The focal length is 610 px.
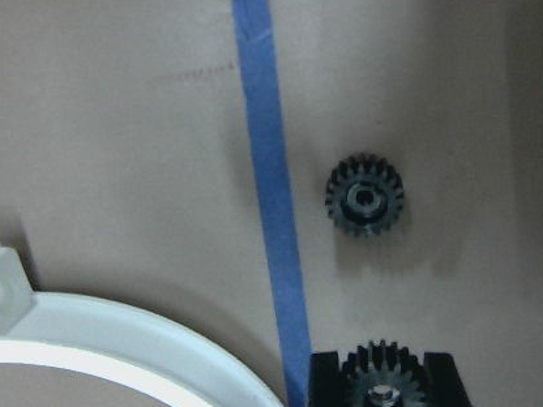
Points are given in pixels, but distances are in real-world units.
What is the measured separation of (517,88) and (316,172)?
0.060 metres

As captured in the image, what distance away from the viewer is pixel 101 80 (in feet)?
0.563

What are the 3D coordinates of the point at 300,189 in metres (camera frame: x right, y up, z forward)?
(0.009, 0.004, 0.176)

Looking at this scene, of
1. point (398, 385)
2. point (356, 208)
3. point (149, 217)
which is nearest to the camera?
point (398, 385)

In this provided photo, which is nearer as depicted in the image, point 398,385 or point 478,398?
point 398,385

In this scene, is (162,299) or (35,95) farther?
(162,299)

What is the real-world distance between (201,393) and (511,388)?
0.098 m

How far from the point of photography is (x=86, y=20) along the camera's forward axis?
0.165m

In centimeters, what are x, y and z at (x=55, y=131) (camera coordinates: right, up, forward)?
(-6.1, 2.1, 18.0)

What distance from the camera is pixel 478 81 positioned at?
0.510ft

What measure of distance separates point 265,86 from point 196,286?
2.68 inches

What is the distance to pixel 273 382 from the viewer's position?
0.671ft

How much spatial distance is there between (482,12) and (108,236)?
0.414ft

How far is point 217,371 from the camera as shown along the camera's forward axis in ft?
0.634

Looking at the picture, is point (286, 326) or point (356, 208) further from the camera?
point (286, 326)

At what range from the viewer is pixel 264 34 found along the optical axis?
6.28 inches

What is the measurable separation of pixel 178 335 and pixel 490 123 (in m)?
0.114

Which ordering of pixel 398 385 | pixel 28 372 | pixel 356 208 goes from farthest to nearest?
pixel 28 372
pixel 356 208
pixel 398 385

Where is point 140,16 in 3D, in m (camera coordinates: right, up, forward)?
(-0.035, 0.050, 0.163)

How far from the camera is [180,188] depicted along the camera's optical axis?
0.181m

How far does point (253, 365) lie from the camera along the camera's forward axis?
0.203 meters

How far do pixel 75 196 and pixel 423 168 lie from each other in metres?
0.103

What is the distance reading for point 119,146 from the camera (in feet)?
0.586
